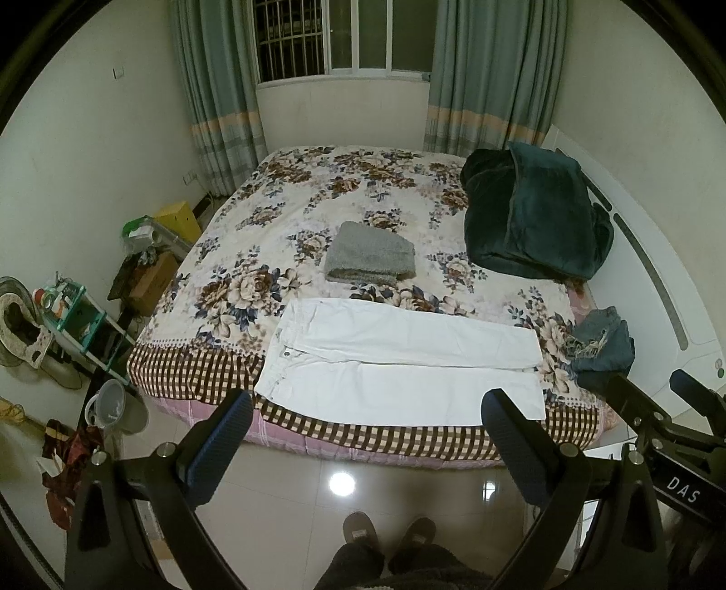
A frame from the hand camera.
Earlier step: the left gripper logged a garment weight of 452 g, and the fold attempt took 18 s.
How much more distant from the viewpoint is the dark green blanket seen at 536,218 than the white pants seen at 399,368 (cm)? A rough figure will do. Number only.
12
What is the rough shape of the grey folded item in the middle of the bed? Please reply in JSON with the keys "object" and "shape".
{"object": "grey folded item", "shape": "roughly rectangular"}
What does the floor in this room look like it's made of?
It looks like glossy, light-coloured tile.
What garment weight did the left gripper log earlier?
The left gripper logged a garment weight of 452 g.
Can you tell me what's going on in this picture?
A person wearing slippers stands at the side of a bed in a small bedroom, with clothing and folded fabric laid out on the bed and two dark gripper arms reaching into view.
